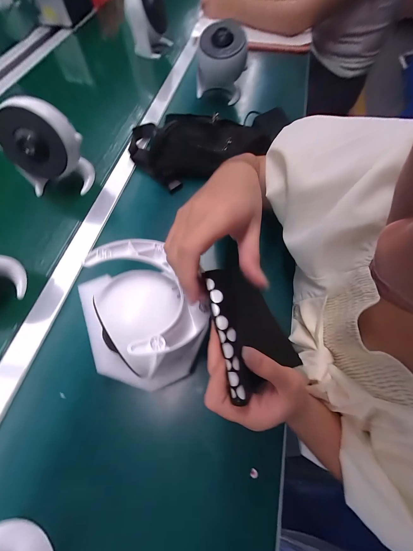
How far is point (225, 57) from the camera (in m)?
0.479
